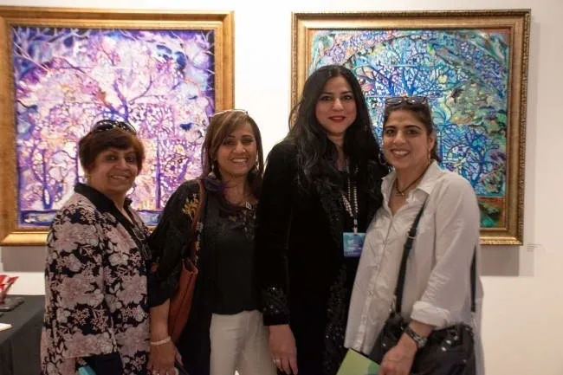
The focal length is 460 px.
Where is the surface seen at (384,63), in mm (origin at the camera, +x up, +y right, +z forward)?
(675, 560, 2488)

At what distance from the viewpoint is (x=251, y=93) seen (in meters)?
2.54

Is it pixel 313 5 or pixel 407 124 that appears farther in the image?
pixel 313 5

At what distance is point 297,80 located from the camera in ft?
8.15

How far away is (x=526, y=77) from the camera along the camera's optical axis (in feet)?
8.05

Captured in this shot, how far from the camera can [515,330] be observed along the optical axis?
2.65m

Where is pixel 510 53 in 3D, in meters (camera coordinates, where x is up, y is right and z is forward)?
(0.72, 1.23, 2.46)

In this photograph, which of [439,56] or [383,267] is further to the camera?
[439,56]

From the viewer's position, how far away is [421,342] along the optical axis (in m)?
1.34

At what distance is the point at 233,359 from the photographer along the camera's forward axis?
1.73 metres

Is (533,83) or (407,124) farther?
(533,83)

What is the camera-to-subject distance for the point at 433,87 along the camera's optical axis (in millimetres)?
2498

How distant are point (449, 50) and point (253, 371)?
192cm

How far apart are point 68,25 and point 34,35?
0.20m

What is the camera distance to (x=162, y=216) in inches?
67.2

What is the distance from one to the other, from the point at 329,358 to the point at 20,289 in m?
1.95

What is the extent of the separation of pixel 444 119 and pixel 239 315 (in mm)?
1581

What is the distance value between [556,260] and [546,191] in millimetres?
402

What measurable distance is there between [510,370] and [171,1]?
9.37 feet

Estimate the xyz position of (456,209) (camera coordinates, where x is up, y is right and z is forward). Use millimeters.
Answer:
(-63, 513, 1335)

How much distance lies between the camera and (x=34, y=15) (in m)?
2.47
